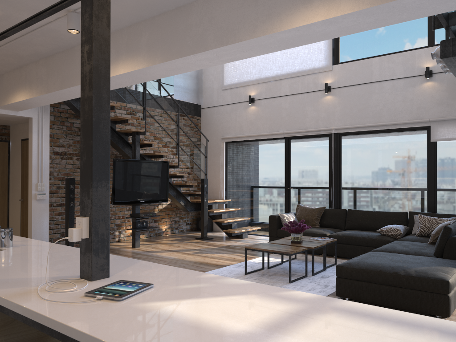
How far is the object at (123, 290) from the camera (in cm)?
166.3
